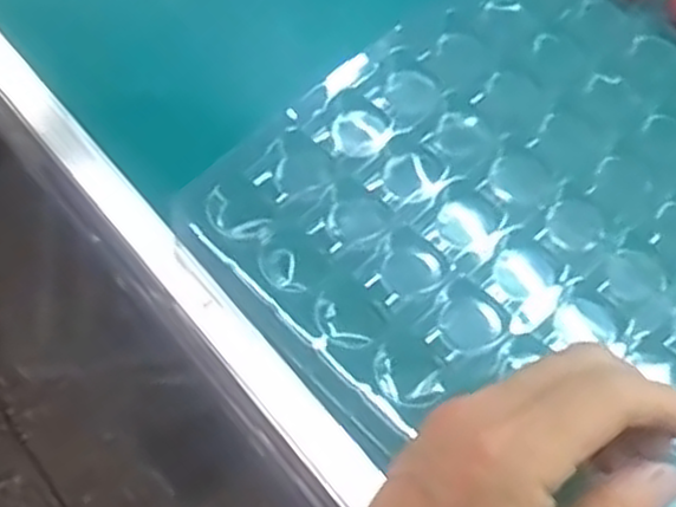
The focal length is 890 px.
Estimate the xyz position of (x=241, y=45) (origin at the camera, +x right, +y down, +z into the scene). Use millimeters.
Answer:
(-54, -118, 505)

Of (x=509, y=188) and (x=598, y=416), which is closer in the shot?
(x=598, y=416)

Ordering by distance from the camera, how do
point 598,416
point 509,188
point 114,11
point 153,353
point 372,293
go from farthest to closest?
point 153,353
point 114,11
point 509,188
point 372,293
point 598,416

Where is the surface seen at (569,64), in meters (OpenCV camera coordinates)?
(0.114, -0.093, 0.432)

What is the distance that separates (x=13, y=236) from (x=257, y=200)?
0.890 m

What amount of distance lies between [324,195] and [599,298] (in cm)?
12.3

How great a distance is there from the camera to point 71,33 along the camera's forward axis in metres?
0.487

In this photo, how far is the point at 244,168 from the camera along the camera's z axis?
0.387 metres

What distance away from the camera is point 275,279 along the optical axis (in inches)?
14.79

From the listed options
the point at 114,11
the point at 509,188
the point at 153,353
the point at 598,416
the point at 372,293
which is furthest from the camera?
the point at 153,353

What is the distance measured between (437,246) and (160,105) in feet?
0.697

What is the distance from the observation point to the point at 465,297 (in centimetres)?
36.8

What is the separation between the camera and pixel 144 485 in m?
1.050

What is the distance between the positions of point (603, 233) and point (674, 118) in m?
0.072

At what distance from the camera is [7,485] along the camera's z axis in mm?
1046

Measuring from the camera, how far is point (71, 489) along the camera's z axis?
1.047 metres

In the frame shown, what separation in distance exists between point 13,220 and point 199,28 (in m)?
0.788

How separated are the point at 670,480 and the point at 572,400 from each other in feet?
0.146

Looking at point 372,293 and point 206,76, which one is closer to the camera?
point 372,293

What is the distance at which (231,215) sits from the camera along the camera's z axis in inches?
15.31

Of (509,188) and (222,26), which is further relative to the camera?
(222,26)

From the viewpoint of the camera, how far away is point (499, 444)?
0.861 feet

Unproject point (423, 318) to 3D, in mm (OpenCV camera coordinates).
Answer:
(34, 26, 353)
